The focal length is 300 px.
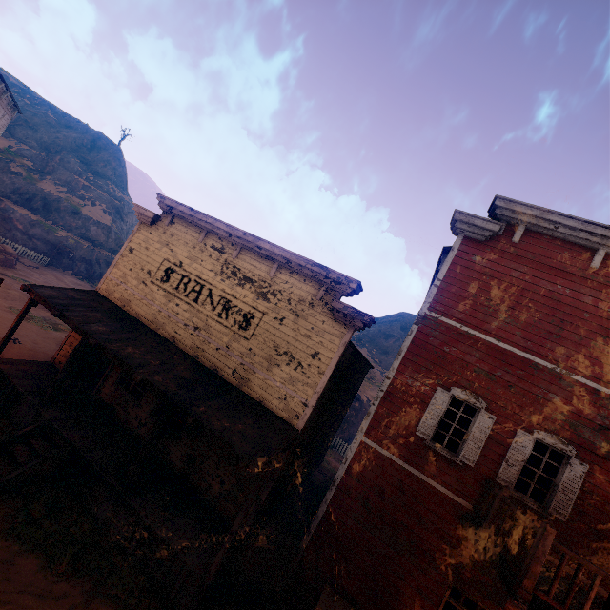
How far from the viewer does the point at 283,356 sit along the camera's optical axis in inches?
376

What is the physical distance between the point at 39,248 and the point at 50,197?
947 centimetres

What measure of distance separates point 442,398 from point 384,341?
149 feet

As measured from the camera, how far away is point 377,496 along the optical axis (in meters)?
7.97

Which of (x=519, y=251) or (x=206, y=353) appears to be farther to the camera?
(x=206, y=353)

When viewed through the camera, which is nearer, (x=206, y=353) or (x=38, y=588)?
(x=38, y=588)

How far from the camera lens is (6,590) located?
5586 millimetres

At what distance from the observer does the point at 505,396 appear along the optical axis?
777cm

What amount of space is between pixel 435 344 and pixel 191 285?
847 centimetres

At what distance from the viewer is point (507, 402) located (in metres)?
7.74

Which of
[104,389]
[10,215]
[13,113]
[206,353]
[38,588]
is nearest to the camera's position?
[38,588]

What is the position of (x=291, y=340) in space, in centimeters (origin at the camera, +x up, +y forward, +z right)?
(-113, 961, -44)

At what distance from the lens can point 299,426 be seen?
884cm

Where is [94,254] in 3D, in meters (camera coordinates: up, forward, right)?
(6.22, 37.22, -25.65)

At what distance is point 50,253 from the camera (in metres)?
32.8

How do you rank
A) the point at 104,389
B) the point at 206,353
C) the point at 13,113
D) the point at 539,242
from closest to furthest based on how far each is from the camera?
the point at 539,242
the point at 206,353
the point at 104,389
the point at 13,113

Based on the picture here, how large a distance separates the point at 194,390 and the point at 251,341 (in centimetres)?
230

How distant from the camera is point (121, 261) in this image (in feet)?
40.9

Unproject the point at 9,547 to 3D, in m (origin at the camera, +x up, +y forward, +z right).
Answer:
(-4.98, 6.26, -6.07)

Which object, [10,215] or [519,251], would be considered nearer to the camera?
[519,251]

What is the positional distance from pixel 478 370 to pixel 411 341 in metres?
1.83

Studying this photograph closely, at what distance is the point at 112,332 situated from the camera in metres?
9.62

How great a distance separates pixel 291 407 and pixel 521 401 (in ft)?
19.8
